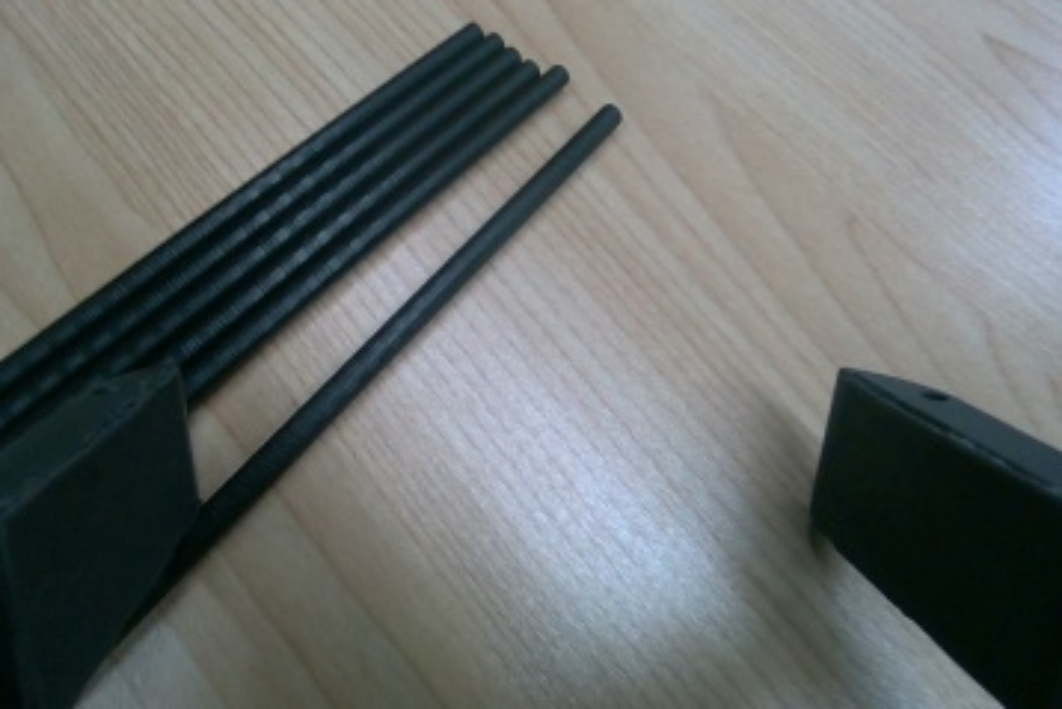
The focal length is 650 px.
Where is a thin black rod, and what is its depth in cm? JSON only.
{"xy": [241, 490], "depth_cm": 9.5}
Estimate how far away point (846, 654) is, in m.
0.09
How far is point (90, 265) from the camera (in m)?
0.11
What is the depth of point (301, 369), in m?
0.10
